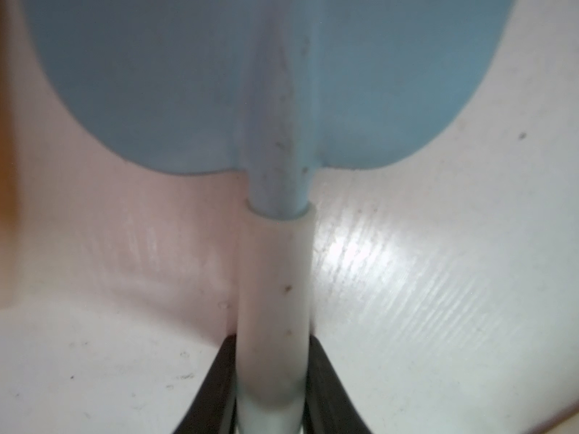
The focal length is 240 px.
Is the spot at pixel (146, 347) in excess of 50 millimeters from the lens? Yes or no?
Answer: Yes
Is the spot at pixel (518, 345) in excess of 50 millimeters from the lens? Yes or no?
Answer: Yes
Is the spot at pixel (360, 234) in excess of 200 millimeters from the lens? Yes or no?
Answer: No
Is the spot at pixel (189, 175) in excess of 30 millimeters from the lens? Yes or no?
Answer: Yes
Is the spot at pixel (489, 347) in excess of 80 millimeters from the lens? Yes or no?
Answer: Yes
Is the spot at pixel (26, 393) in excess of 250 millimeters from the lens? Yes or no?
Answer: No
